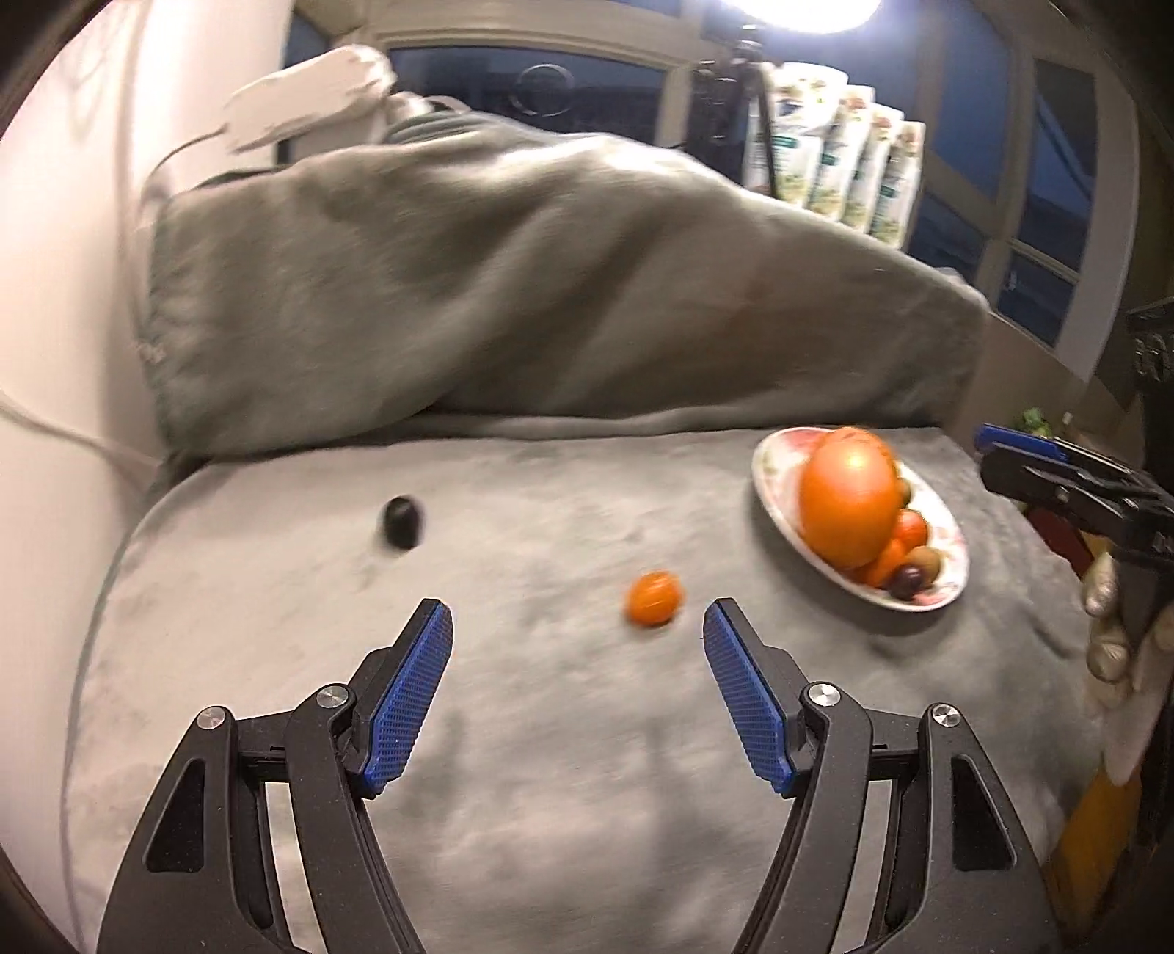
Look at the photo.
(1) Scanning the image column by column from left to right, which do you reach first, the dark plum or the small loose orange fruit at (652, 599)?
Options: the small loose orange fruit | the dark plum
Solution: the dark plum
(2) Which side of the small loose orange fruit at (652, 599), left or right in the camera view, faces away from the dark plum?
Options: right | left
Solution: right
